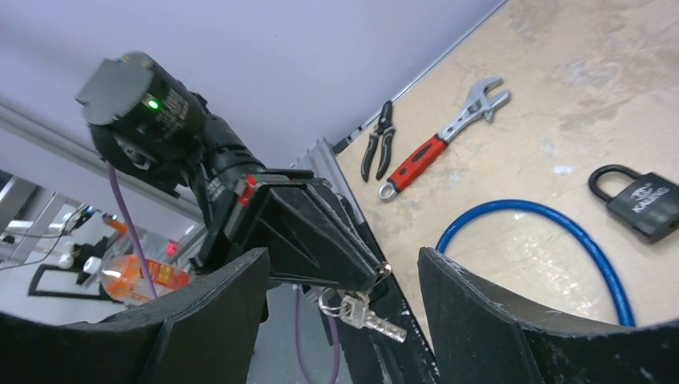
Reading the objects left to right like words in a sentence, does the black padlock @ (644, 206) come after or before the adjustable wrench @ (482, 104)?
after

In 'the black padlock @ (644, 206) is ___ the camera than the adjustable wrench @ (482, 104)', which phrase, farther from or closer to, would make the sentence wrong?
farther from

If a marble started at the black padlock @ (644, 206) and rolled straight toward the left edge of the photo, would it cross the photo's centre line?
yes

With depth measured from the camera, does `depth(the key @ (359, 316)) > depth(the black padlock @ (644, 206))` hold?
no

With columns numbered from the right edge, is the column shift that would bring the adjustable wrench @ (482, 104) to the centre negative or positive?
positive

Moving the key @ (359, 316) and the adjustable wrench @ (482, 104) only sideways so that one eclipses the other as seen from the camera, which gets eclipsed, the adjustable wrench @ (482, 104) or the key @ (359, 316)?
the adjustable wrench

